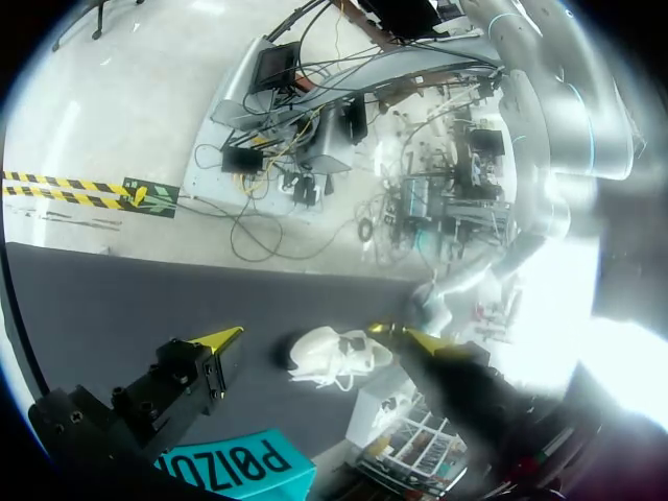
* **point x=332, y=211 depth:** 5.0 ft
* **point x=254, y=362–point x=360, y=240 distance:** 4.9 ft
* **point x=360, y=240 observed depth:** 5.8 ft
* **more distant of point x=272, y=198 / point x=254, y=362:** Point x=272, y=198
